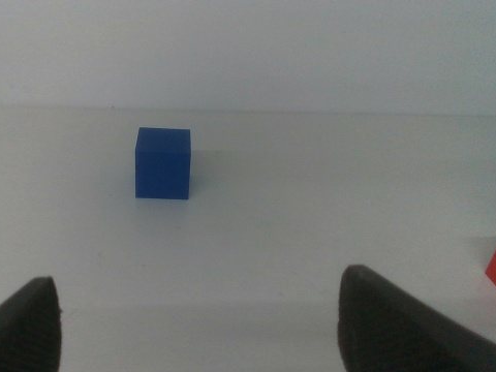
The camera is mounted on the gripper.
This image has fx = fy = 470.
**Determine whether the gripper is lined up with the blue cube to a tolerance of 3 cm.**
No

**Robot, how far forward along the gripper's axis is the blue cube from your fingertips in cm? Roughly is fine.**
About 31 cm

